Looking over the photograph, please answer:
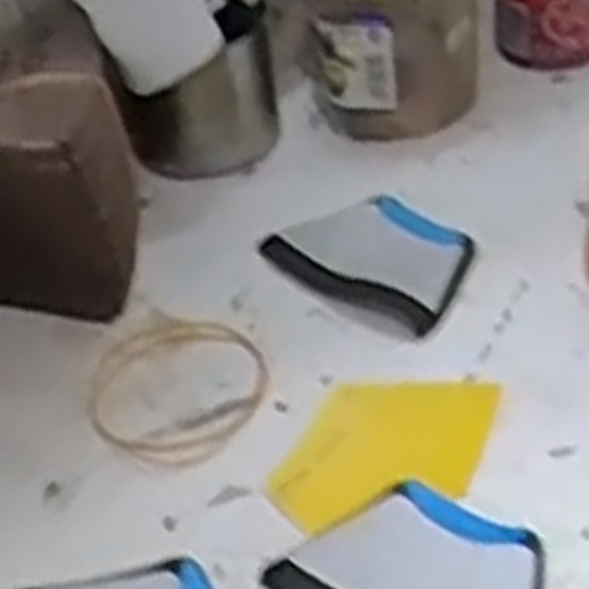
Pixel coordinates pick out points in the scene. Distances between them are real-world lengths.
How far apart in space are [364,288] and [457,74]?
0.477 feet

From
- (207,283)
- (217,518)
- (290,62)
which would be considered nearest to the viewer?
(217,518)

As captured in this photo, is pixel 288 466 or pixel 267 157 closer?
pixel 288 466

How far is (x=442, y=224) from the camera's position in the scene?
2.180 feet

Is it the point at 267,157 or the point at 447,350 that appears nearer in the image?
the point at 447,350

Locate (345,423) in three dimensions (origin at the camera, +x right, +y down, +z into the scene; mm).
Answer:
(21, 53, 580)

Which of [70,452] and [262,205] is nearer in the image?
[70,452]

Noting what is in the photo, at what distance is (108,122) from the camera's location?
2.098 feet

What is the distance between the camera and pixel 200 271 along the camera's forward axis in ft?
2.193

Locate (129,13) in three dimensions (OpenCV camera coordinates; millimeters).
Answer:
(-78, -133, 658)

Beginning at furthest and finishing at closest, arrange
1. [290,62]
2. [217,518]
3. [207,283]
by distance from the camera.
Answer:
1. [290,62]
2. [207,283]
3. [217,518]

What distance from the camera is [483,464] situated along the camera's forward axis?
1.834 ft

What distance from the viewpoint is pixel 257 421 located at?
0.592 m

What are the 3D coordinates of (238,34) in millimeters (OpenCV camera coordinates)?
(-27, -127, 679)

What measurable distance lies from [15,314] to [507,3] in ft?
1.002

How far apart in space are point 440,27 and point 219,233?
15.0 centimetres

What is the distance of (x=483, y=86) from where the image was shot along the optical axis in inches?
29.31

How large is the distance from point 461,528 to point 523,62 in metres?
0.313

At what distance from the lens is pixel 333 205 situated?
68.6cm

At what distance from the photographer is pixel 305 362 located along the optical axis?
2.014 feet

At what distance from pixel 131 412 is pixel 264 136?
18.9 centimetres

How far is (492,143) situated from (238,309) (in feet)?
0.544

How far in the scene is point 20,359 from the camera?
63.9 centimetres
